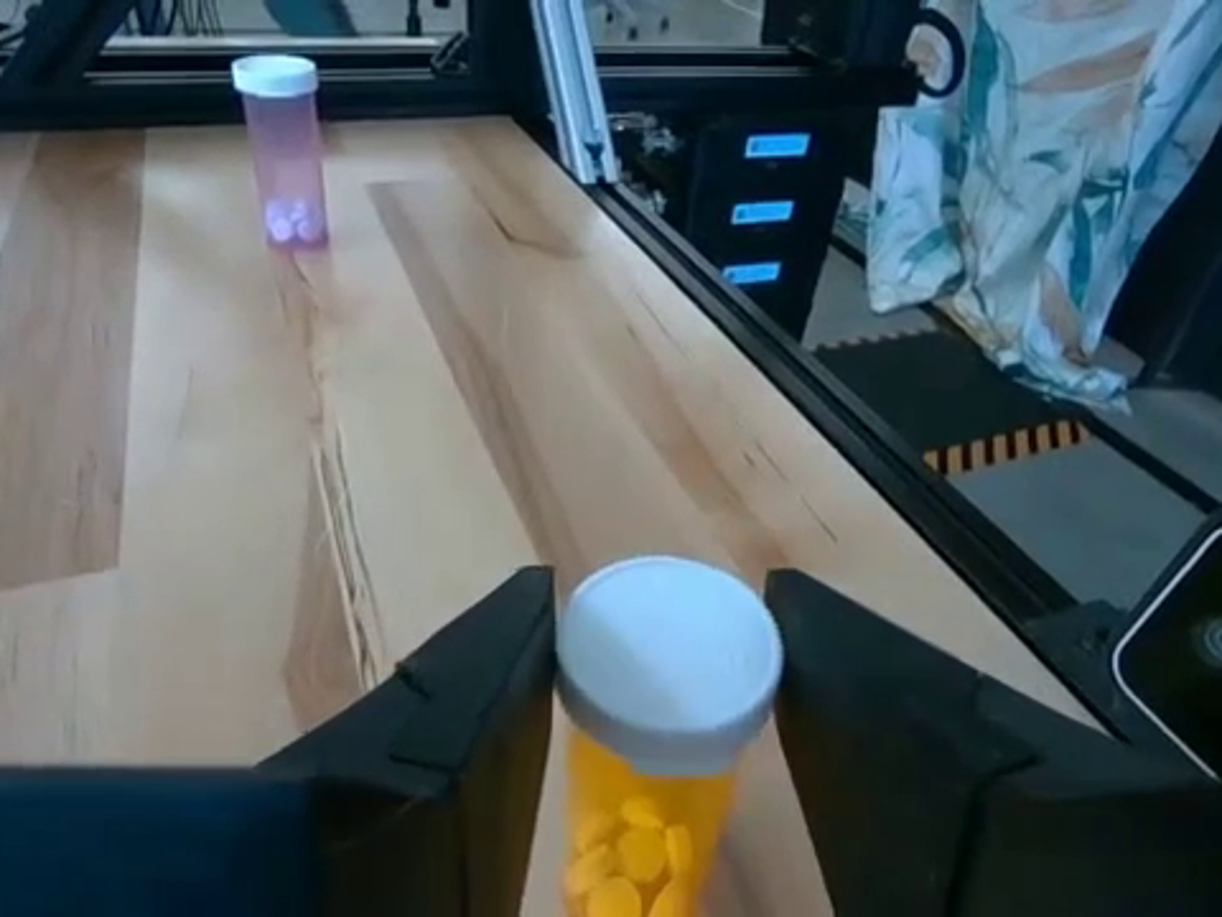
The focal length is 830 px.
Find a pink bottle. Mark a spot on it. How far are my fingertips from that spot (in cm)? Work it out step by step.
Where the fingertips would meet: pixel (674, 610), depth ≈ 11.0 cm
Pink bottle: pixel (273, 77), depth ≈ 27.1 cm
Forward = object depth − fingertip depth = 27.1 − 11.0 = 16.1 cm
Right of the fingertips ≈ -11.8 cm
Down from the fingertips ≈ -14.7 cm
Straight-line distance = √(forward² + right² + down²) = √(16.1² + (-11.8)² + (-14.7)²) = 24.8 cm
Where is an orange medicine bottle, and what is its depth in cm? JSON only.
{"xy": [670, 653], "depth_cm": 9.3}
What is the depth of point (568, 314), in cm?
28.2
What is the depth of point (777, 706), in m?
0.097
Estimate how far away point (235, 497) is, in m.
0.198
